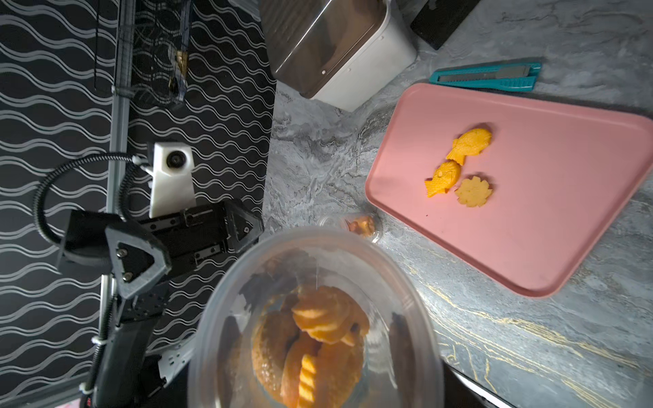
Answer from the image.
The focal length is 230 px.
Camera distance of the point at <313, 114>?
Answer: about 61.6 centimeters
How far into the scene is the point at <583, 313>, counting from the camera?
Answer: about 26.4 centimeters
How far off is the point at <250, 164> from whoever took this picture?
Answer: about 80.6 centimeters
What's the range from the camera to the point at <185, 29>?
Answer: about 56.4 centimeters
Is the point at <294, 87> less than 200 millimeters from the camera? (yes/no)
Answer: no
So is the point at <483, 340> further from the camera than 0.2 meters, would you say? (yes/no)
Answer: yes
